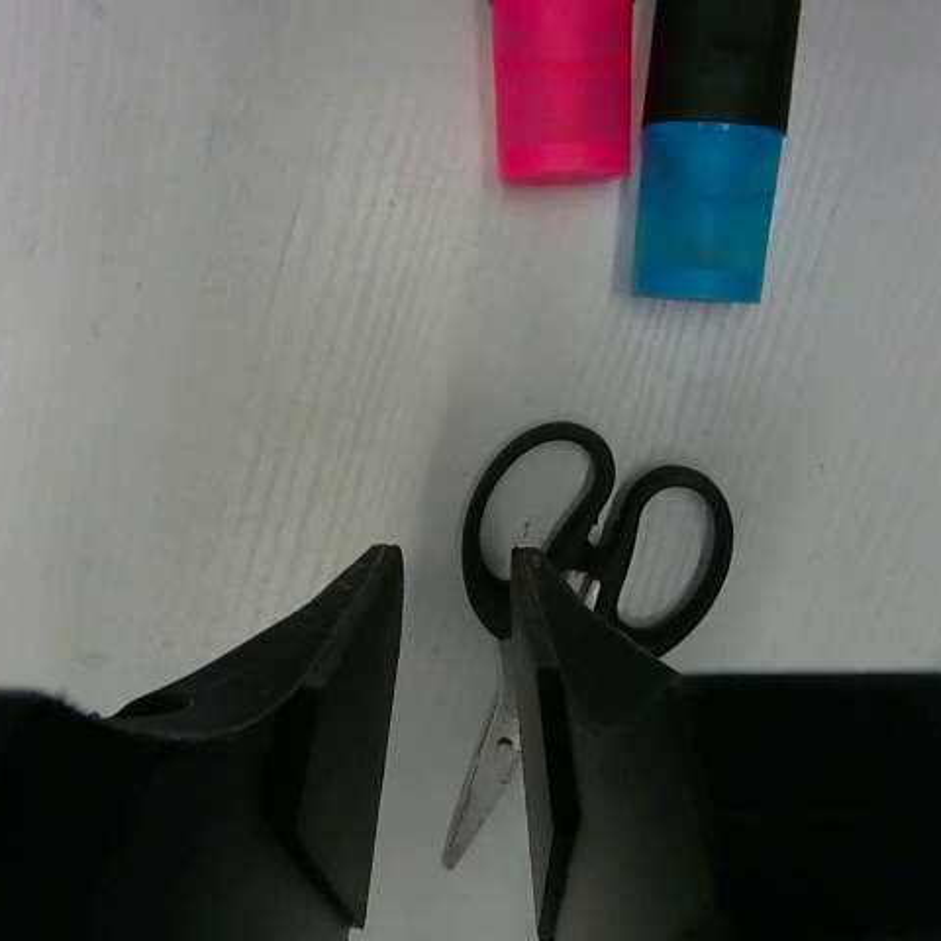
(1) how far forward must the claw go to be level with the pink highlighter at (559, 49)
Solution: 67 millimetres.
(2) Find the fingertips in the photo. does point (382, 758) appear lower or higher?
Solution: Lower.
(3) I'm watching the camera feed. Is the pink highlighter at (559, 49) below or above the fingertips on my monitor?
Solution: Above.
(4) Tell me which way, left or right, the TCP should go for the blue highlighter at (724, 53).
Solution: Right.
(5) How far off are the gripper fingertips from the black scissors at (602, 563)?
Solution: 41 millimetres.
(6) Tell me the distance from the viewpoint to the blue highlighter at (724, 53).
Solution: 139 millimetres.
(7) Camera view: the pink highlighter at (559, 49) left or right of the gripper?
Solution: Right.
